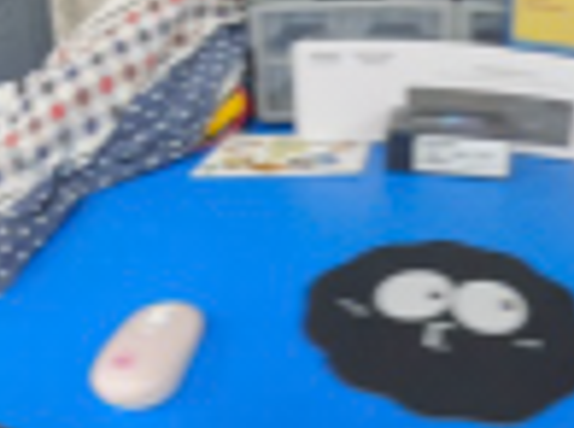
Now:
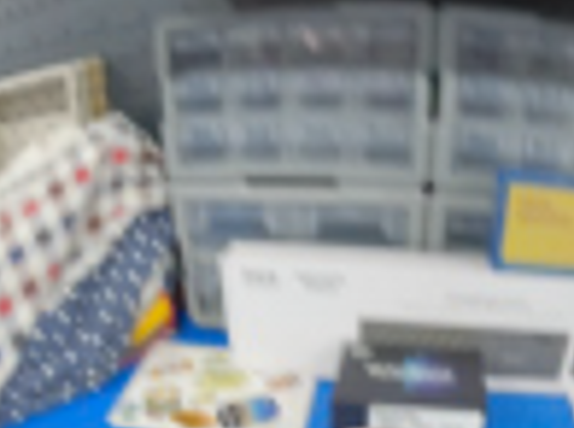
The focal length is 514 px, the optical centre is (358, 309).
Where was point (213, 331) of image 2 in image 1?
[279, 123]
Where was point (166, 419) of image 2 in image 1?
[243, 168]
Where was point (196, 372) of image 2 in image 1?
[266, 145]
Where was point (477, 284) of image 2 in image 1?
[497, 58]
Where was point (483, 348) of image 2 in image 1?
[506, 112]
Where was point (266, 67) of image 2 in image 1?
out of view
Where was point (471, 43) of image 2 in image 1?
out of view
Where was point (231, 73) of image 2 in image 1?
out of view
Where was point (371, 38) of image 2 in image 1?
out of view
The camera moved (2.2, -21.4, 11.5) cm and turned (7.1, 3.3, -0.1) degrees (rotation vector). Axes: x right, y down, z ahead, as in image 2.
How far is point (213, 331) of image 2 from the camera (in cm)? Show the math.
Match in image 1: (279, 123)
Lens distortion: too large to triangulate
Estimated depth ≈ 65.1 cm
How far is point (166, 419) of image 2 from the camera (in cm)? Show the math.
Match in image 1: (243, 168)
Lens distortion: too large to triangulate
Estimated depth ≈ 50.6 cm
